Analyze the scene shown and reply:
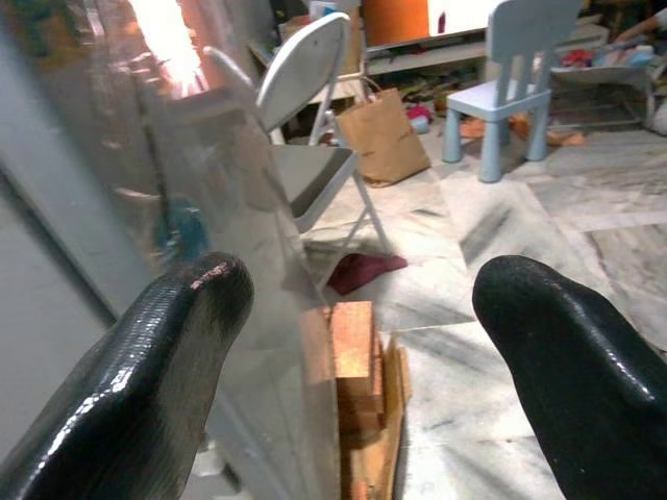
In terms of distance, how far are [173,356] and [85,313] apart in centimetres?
19.7

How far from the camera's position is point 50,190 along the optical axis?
185mm

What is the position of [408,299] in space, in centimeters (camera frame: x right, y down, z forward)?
(19.3, 13.8, 117.8)

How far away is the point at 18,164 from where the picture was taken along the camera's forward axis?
0.175 meters

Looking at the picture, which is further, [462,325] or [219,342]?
[462,325]

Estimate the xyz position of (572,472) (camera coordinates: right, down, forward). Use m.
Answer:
(0.040, 0.038, 0.072)

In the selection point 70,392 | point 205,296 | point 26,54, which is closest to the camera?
point 70,392

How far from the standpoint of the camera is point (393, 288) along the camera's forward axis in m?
1.226

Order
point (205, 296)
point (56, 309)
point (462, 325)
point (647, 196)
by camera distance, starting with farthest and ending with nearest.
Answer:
point (647, 196)
point (462, 325)
point (56, 309)
point (205, 296)

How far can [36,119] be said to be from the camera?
18.1 centimetres

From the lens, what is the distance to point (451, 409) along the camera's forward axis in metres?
0.909

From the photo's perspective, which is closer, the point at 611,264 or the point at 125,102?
the point at 125,102

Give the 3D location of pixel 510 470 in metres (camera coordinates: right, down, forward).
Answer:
(0.324, 0.416, 0.802)

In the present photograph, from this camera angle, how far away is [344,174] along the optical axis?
42.27 inches

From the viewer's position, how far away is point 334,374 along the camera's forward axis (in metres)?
0.796

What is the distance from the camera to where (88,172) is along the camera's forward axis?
20.1cm

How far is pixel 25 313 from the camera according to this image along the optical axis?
0.739ft

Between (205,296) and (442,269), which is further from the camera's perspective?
(442,269)

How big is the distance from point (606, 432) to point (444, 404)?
92.9cm

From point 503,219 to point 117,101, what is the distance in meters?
1.328

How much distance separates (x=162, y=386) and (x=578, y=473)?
6.8 cm

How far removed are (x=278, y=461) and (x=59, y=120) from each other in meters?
0.331

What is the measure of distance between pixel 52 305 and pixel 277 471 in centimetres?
25.3
